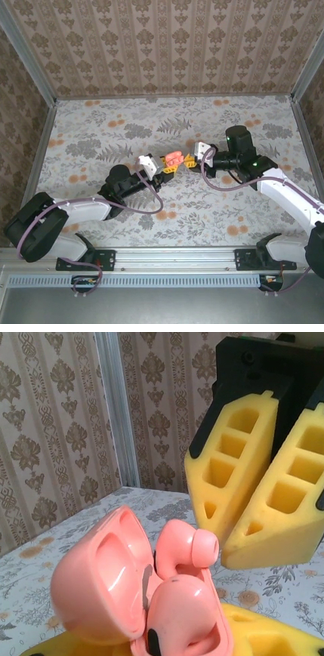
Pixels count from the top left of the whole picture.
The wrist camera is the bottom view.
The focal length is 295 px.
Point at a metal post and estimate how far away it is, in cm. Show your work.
Pixel: (115, 404)
Edge pixels: (108, 409), (128, 406)
Size in the image = sqrt((128 - 108)^2 + (409 - 406)^2) = 20 px
Real size: about 5.5 cm
Distance = focal length * real size / size in the image = 295 * 5.5 / 20 = 81.1 cm
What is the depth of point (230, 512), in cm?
11.1
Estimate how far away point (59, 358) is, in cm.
64.1
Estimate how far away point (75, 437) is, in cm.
70.8
